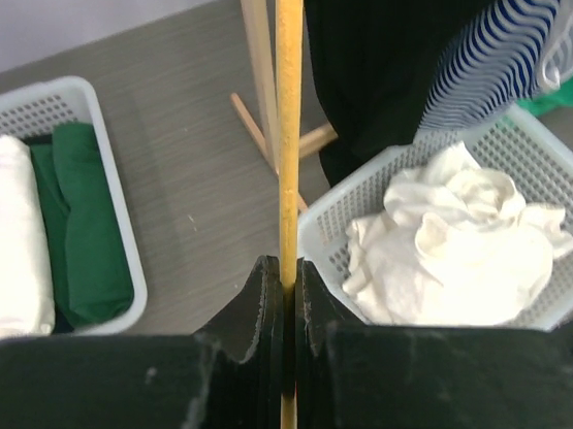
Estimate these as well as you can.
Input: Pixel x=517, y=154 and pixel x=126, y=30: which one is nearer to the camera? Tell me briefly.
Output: Closer: pixel x=517, y=154
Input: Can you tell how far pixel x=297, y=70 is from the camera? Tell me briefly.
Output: It's 9.0 cm away.
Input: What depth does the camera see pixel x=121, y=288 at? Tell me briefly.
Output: 47.2 cm or so.
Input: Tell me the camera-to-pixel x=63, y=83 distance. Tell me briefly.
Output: Looks like 54.6 cm.
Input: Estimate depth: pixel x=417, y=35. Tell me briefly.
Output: About 32.2 cm.
